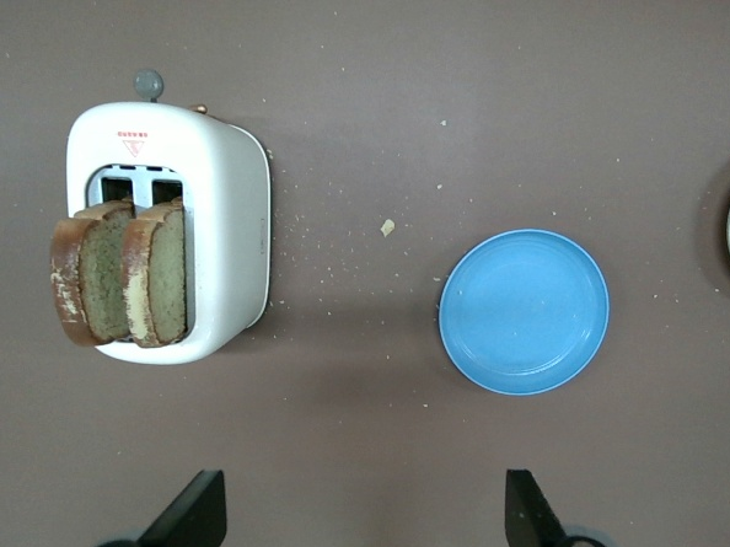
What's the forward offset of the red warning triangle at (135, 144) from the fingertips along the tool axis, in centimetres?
About 22.9 centimetres.

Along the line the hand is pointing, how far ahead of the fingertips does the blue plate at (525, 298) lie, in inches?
About 16.0 inches.

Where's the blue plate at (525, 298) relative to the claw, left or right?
Right.

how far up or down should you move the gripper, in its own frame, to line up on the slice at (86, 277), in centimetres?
Up: 6.3 centimetres.

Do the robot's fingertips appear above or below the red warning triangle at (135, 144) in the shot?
Below.

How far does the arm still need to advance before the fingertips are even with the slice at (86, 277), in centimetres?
About 17.9 centimetres.

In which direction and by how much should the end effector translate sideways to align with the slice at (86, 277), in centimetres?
Left: 21.2 centimetres.

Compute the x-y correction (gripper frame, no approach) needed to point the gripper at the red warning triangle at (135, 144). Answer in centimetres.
Left: 19.9 centimetres; up: 16.8 centimetres.

